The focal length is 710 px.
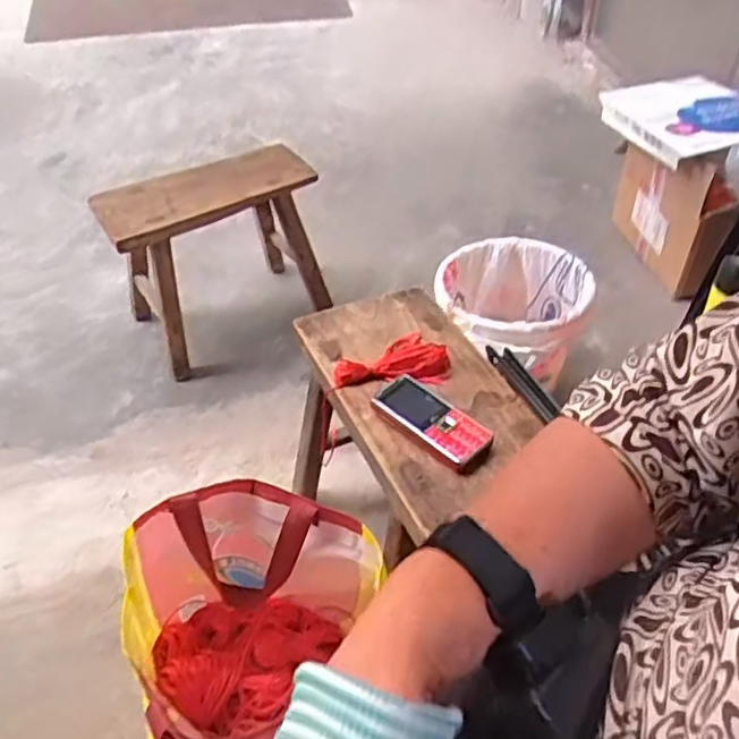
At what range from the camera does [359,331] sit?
81.0 cm

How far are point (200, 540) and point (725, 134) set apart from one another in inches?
36.34

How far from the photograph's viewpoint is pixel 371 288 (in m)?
1.544

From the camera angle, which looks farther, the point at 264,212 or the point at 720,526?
the point at 264,212

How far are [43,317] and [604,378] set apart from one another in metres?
1.214

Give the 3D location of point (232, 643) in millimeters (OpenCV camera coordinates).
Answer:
(-157, 315, 817)

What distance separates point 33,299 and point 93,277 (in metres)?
0.126

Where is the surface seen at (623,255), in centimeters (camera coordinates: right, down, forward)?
(47.3, -21.2, 131.8)

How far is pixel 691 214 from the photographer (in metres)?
1.196

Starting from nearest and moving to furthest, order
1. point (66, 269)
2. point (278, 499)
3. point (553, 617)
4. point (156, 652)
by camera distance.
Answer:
point (553, 617) → point (278, 499) → point (156, 652) → point (66, 269)

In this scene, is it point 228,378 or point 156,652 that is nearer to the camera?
point 156,652

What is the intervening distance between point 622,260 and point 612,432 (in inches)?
41.13

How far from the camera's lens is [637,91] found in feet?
3.768

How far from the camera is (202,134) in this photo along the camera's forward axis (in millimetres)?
1714

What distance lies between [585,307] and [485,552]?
2.262ft

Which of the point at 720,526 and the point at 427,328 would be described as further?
the point at 427,328

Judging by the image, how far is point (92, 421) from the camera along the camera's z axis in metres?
1.160

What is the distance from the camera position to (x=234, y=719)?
769 millimetres

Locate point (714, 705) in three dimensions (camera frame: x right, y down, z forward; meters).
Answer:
(0.122, 0.118, 0.250)

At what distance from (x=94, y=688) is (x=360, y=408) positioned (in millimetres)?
464

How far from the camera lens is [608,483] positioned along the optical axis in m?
0.360

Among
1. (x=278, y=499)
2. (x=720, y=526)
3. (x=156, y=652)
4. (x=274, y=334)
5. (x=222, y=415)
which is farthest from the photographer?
(x=274, y=334)

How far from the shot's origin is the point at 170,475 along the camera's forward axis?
3.434 feet
